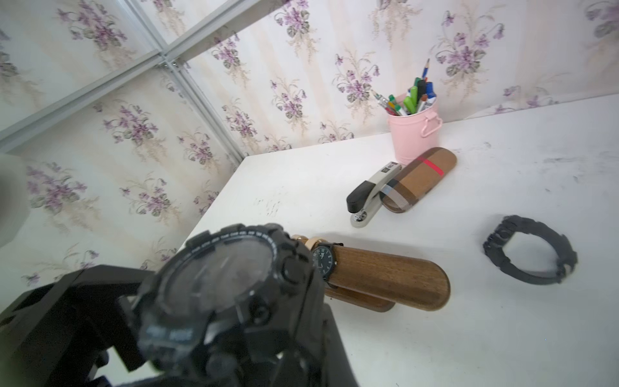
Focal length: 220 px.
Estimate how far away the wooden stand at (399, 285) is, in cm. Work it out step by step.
Actual size ≈ 13.4 cm
Edge pixels: (331, 274), (449, 293)
Size in pixels = √((449 − 331)² + (293 − 274)²) = 120 px
Depth = focal length × actual size ÷ size in pixels = 220 × 13.4 ÷ 120 = 24.6 cm
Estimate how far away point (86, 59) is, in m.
0.526
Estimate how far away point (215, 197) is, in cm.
82.0
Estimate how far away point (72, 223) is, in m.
0.499
